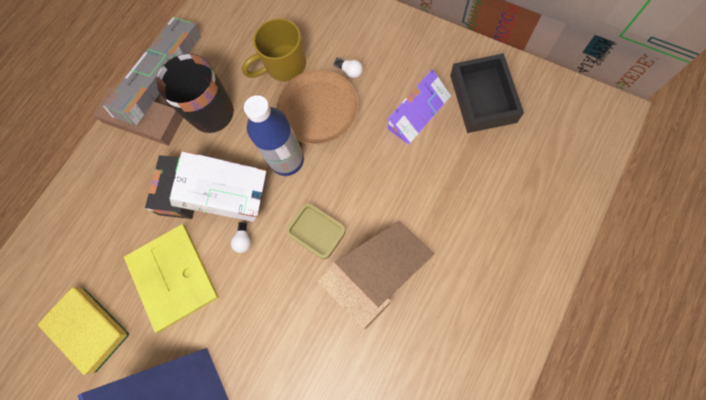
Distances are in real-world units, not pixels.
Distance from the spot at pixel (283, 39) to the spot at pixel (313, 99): 12.2 cm
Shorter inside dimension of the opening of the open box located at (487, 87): 6.7 cm
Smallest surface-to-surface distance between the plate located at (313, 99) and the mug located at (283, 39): 0.7 cm
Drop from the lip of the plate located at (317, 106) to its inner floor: 1.2 cm
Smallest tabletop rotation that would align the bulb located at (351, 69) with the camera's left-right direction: 27°
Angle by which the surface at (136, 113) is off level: 90°
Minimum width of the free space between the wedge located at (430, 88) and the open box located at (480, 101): 0.8 cm
